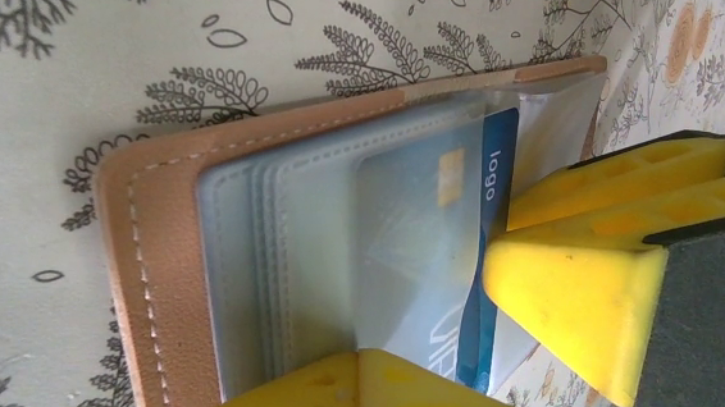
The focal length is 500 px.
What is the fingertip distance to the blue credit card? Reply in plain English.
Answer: From the fingertips, the distance to the blue credit card comes to 5.2 centimetres.
